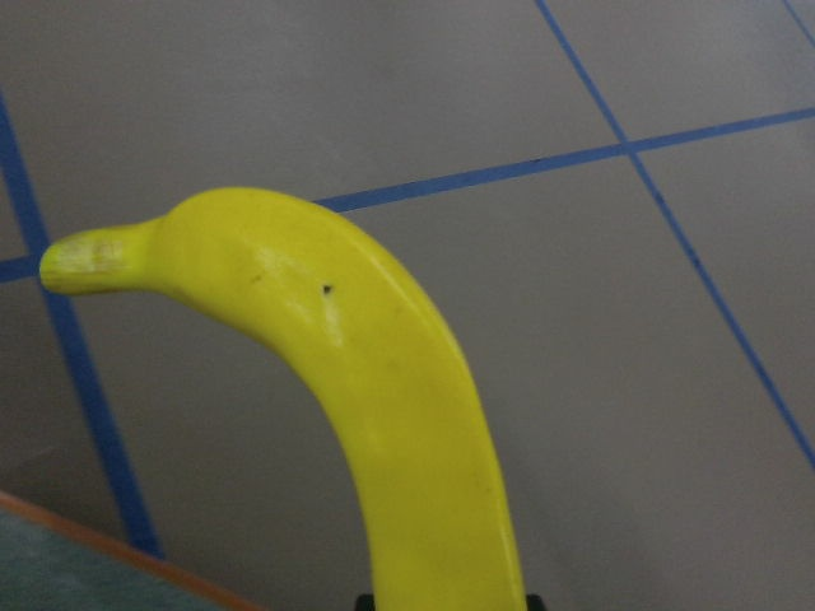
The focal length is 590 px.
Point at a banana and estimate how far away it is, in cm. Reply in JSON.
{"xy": [275, 266], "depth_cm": 13.6}
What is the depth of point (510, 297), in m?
0.33
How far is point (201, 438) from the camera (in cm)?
25.9
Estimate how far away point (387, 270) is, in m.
0.14
